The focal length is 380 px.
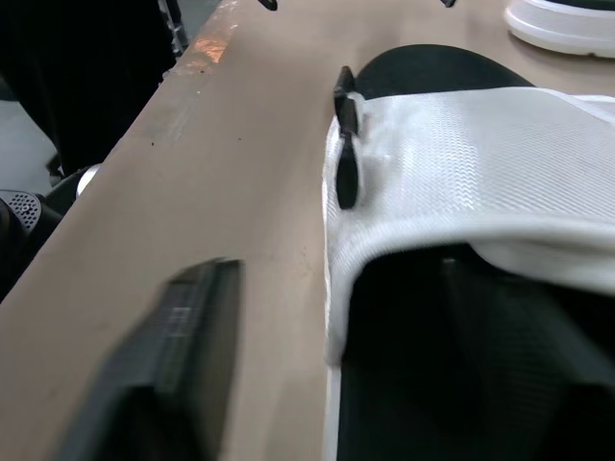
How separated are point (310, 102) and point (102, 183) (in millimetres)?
116

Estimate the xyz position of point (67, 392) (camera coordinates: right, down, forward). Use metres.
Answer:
(-0.079, 0.052, 0.122)

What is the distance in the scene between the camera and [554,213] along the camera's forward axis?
78 millimetres

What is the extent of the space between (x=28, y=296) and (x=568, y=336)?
0.169m

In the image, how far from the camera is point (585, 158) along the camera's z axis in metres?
0.093

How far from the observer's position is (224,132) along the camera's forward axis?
19.9cm

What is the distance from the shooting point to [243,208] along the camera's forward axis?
16.5 cm

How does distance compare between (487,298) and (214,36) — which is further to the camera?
(214,36)

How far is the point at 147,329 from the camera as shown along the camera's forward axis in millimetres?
64

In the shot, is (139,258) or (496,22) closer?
(139,258)

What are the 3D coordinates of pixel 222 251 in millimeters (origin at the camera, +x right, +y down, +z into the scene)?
(-34, 7, 152)

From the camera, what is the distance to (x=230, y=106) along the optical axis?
8.37 inches

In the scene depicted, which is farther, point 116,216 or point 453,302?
point 116,216

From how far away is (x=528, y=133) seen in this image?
0.105 metres

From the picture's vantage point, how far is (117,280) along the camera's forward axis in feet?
0.476

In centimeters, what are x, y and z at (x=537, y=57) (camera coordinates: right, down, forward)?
(14.2, -10.9, 22.9)

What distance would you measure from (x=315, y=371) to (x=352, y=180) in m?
0.065

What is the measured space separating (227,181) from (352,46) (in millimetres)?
138

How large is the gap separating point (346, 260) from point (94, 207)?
0.135 m

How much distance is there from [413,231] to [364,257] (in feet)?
0.039

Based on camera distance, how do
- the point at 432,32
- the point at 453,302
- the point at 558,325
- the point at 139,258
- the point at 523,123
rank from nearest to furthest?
the point at 558,325 → the point at 453,302 → the point at 523,123 → the point at 139,258 → the point at 432,32

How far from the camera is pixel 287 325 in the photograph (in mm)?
132

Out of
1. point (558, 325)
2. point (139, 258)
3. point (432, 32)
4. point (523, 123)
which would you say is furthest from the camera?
point (432, 32)
